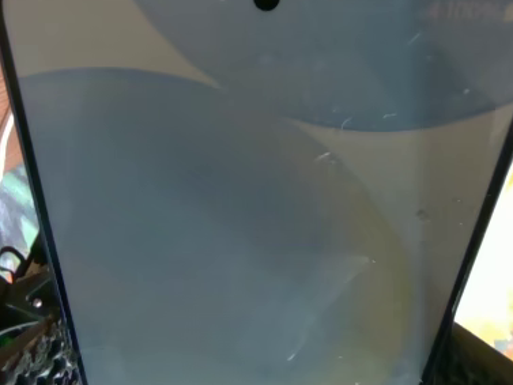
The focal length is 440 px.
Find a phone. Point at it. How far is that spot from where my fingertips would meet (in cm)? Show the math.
Where the fingertips would meet: at (252, 338), depth ≈ 9.5 cm
Phone: at (272, 97), depth ≈ 6.6 cm
Forward = object depth - fingertip depth = 6.6 - 9.5 = -2.9 cm
Right of the fingertips ≈ 0.3 cm
Down from the fingertips ≈ -4.6 cm
Total distance = sqrt(forward^2 + right^2 + down^2) = sqrt((-2.9)^2 + 0.3^2 + (-4.6)^2) = 5.4 cm
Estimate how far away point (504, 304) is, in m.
1.092
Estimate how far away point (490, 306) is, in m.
1.100
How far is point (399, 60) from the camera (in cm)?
6.2
